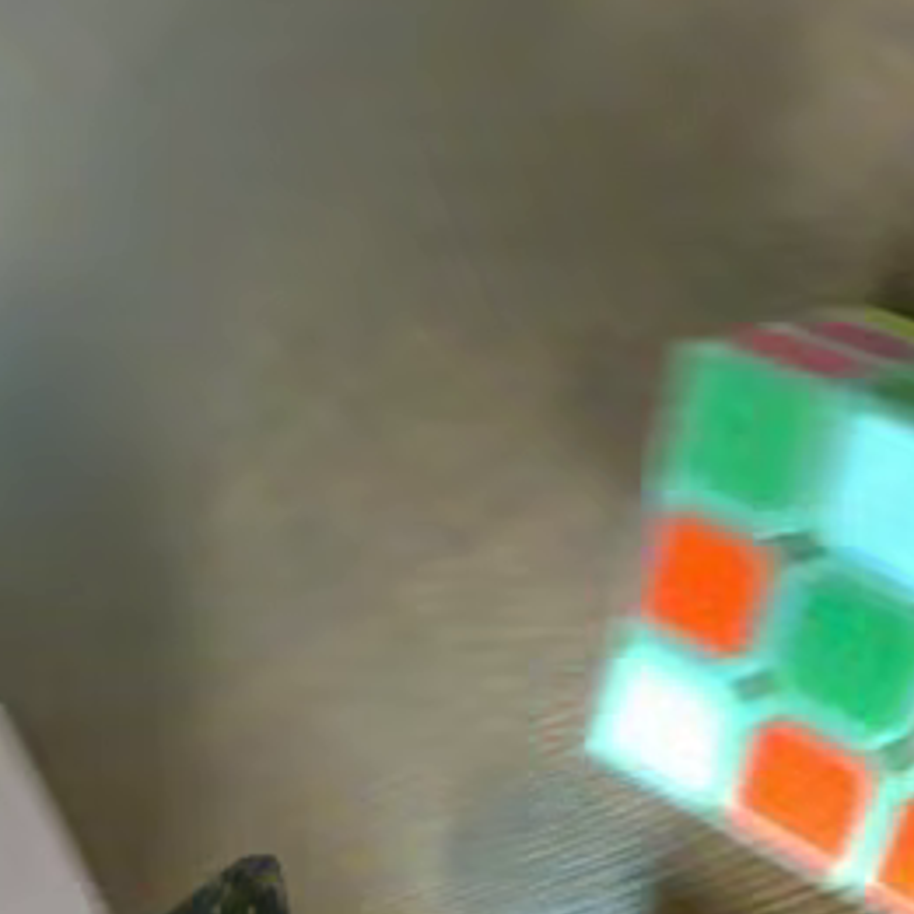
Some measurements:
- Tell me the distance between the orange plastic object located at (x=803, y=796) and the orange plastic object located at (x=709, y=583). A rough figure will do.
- Around 0.03 m, point to point.
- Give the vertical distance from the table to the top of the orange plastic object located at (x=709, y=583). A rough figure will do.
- Its top is 0.06 m up.
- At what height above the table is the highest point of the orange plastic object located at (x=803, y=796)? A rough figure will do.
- Its top is 0.06 m up.
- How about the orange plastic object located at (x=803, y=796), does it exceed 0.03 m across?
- nope
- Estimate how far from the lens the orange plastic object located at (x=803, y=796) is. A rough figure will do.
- 0.13 m from the camera.
